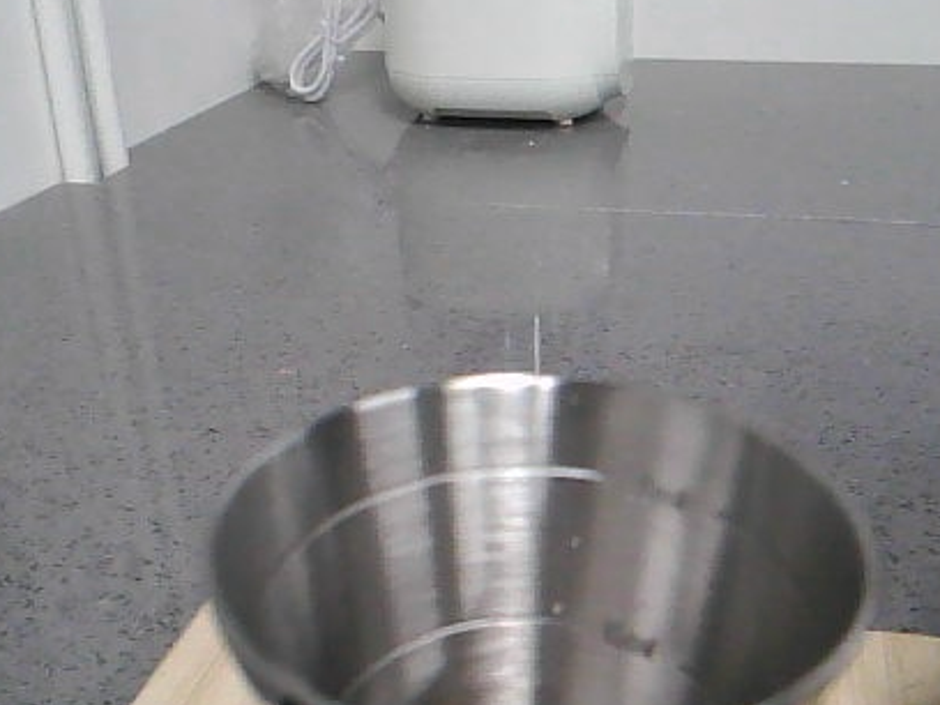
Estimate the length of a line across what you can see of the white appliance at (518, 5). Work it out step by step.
Real size ≈ 20.6 cm
Edges: (385, 5), (630, 5)
Size in the image = 630 − 385 = 245 px
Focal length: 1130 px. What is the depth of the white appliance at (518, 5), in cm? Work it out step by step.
Distance = focal length × real size ÷ size in the image = 1130 × 20.6 ÷ 245 = 95.0 cm
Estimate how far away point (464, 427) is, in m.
0.11
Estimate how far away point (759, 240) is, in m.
0.70
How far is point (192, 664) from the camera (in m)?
0.31
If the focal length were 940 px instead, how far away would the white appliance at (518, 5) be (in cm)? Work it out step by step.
Distance = focal length × real size ÷ size in the image = 940 × 20.6 ÷ 245 = 79.0 cm
